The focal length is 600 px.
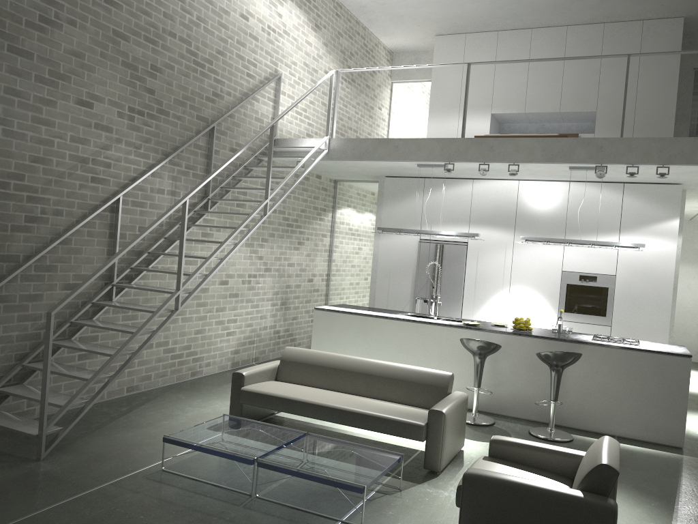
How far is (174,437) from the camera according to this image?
14.8 feet

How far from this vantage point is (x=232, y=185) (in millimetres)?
7993

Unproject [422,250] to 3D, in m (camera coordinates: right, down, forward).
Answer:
(1.14, -0.18, 9.36)

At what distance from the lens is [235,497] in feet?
13.8

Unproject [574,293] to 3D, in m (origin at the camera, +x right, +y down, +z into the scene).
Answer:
(3.16, 0.43, 8.48)

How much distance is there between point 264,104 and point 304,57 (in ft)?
4.66

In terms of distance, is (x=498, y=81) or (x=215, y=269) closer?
(x=215, y=269)

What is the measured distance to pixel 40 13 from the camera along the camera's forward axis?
526 cm

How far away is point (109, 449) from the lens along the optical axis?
490cm

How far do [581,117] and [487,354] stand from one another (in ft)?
20.4

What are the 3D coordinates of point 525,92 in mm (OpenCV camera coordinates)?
(3167, -3044, 10864)

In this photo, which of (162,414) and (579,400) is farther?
(579,400)

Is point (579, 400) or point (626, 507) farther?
point (579, 400)

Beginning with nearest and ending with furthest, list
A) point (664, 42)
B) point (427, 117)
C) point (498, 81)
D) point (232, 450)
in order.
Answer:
point (232, 450) → point (664, 42) → point (498, 81) → point (427, 117)

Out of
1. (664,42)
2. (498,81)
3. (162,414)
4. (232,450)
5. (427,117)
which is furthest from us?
(427,117)

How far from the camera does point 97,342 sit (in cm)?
613

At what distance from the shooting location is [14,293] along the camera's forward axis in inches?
207

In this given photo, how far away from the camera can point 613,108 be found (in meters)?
10.3

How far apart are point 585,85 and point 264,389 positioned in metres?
8.06

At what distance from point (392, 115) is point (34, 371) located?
9251 mm

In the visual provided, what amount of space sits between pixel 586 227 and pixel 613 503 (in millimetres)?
5789

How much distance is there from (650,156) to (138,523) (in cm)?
623

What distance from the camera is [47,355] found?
454 centimetres
